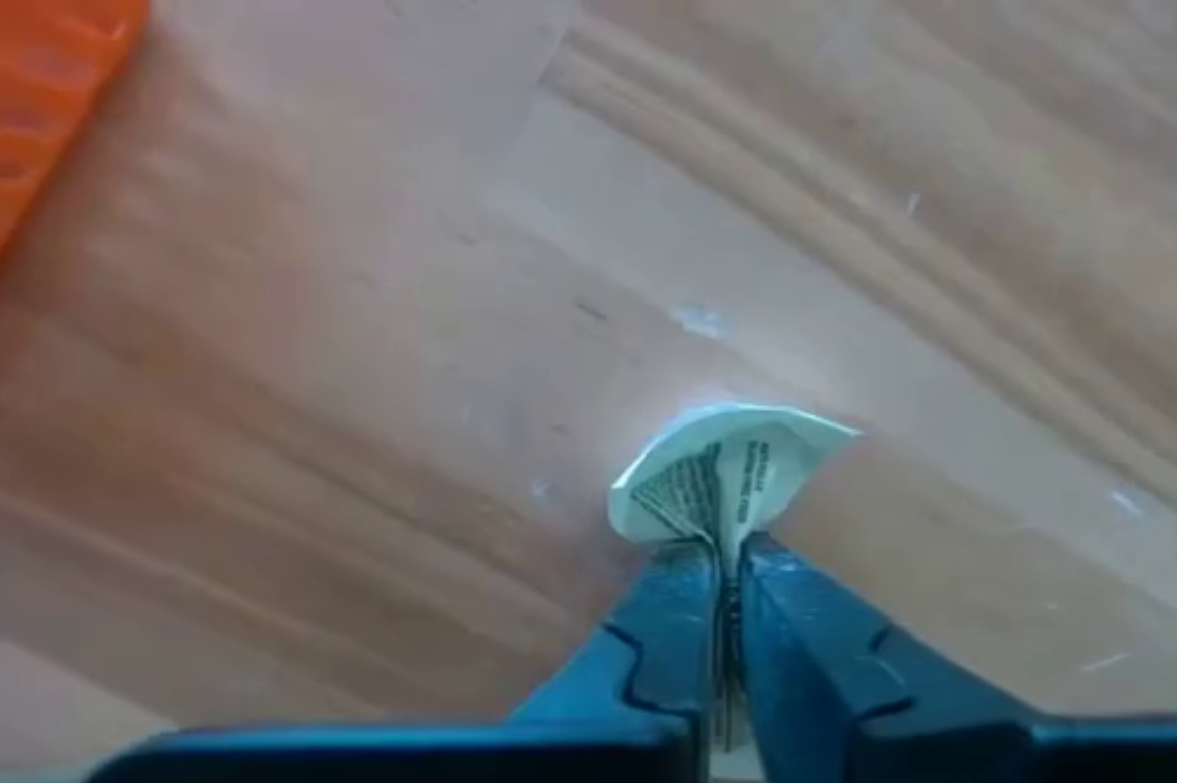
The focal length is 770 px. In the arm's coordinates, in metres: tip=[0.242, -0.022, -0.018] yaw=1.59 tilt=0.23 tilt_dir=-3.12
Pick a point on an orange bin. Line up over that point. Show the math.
Orange bin: at (3, 62)
Going straight down, the gripper lands at: (730, 558)
Offset right in the picture ~ -0.083 m
Offset up in the picture ~ 0.062 m
Picture right, in the arm's axes = (cos(yaw), sin(yaw)) = (cos(1.59), sin(1.59)) = (-0.019, 1.000)
Picture up, in the arm's axes = (-sin(yaw), cos(yaw)) = (-1.000, -0.019)
Move = offset right * picture right + offset up * picture up = -0.083 * (-0.019, 1.000) + 0.062 * (-1.000, -0.019) = (-0.060, -0.084) m
Target = tip + move = (0.242, -0.022) + (-0.060, -0.084) = (0.182, -0.106) m
Length of the move = sqrt((-0.060)**2 + (-0.084)**2) = 0.103 m
Already lined up (within 0.02 m)? 0.103 >= 0.02, so no
